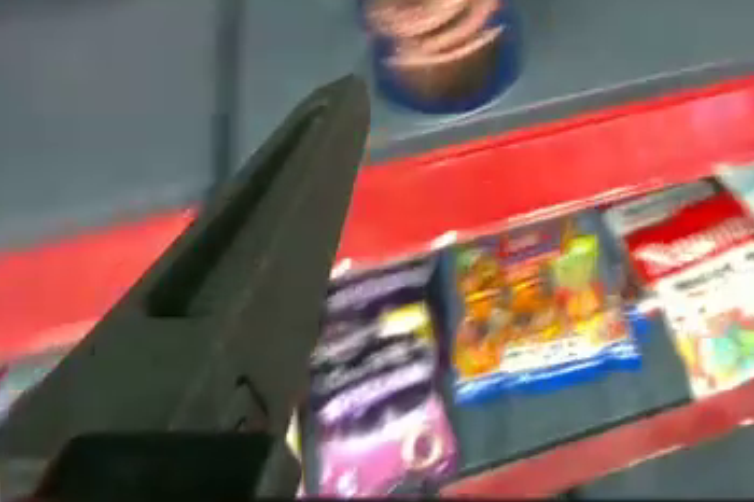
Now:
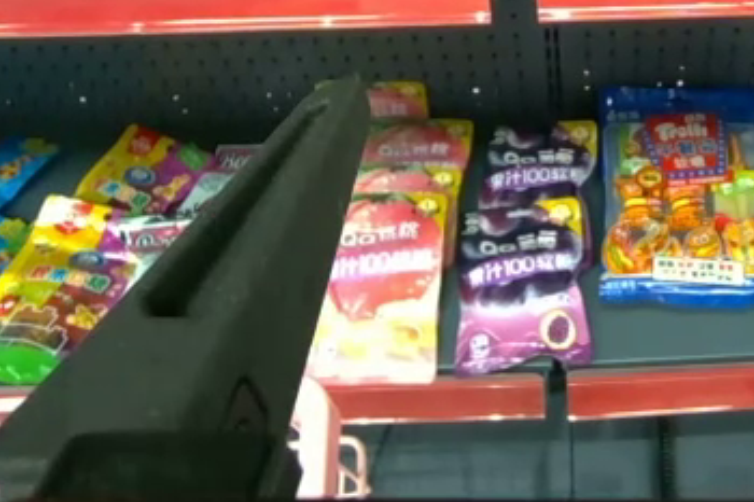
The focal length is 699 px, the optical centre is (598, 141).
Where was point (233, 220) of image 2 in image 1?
on the gripper
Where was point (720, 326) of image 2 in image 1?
[577, 400]
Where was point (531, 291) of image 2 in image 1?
[389, 414]
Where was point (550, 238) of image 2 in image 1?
[398, 351]
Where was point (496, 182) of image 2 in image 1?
[335, 303]
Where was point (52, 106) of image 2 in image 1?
out of view
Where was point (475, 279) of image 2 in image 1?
[331, 413]
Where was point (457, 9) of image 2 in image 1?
hidden
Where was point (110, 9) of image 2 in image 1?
out of view
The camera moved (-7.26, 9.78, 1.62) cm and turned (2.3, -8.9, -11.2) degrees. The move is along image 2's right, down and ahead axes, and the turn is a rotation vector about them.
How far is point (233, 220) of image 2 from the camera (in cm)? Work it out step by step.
In image 1: it moves with the camera, so can't triangulate
Estimated depth ≈ 8.8 cm
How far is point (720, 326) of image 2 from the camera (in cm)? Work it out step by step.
In image 1: (577, 400)
Lens distortion: small
With the camera's turn undone = (577, 400) rotated by (-2.3, 8.9, 11.2) degrees = (632, 434)
Disparity in y = 434 - 326 = 108 px
Pixels from centre = 434 - 141 = 293 px
Depth = (focal length · move down - pixels from centre · move ahead) / disparity = (699 · 9.78 - 293 · 1.62) / 108 = (6836.22 - 474.66) / 108 = 6361.56 / 108 = 58.9 cm
